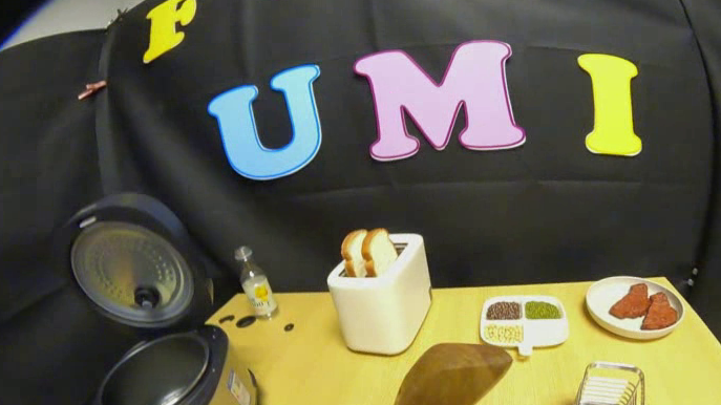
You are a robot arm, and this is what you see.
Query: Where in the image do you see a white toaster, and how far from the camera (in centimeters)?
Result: 382,303, 50.5 centimetres
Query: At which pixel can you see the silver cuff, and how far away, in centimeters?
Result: Silver cuff not found.
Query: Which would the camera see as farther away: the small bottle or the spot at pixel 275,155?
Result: spot at pixel 275,155
